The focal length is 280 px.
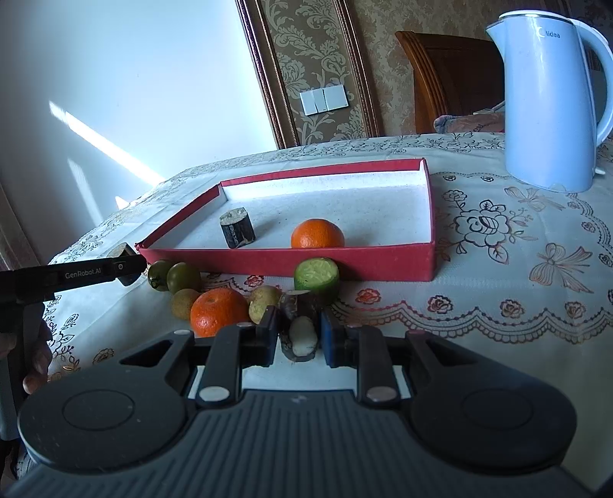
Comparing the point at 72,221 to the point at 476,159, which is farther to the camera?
the point at 72,221

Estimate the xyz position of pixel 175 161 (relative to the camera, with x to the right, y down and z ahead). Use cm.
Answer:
(-45.9, -30.4, 97.8)

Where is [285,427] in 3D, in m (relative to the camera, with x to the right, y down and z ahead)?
(-0.002, 0.036, 0.047)

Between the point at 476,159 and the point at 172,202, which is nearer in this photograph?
the point at 476,159

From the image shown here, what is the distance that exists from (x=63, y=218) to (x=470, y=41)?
2.099m

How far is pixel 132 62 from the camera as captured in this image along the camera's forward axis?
0.767 m

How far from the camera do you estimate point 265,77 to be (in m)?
0.864

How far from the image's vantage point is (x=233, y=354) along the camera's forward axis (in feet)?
0.242

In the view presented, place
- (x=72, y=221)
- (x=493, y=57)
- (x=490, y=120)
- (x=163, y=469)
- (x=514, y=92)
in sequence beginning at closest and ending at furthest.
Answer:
1. (x=163, y=469)
2. (x=514, y=92)
3. (x=490, y=120)
4. (x=72, y=221)
5. (x=493, y=57)

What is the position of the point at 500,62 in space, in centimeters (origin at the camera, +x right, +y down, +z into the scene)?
(111.6, -98.9, 103.1)

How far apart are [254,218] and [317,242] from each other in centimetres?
17.2

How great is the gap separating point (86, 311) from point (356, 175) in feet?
1.269

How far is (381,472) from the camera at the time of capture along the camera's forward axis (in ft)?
0.113

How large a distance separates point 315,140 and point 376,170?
2.389 feet

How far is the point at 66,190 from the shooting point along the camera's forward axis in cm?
86.9

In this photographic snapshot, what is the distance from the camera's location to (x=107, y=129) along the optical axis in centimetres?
84.2

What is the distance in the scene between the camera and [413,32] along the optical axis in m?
0.929

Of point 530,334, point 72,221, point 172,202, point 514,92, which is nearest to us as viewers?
point 530,334

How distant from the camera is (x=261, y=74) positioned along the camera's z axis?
0.855 metres

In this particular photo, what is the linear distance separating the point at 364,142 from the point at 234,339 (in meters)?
0.594

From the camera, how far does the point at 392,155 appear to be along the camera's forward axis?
46.2 centimetres

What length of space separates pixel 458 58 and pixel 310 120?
0.814 m

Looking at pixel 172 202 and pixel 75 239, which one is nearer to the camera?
pixel 172 202
